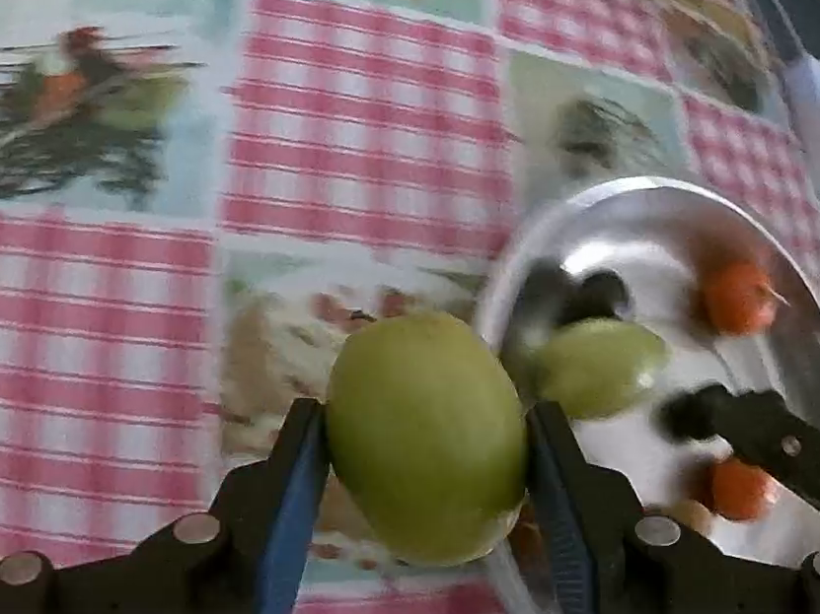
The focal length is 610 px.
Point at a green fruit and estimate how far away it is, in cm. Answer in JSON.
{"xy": [421, 408], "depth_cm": 9.8}
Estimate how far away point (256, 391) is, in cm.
19.1
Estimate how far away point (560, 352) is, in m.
0.211
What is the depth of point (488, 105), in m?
0.271
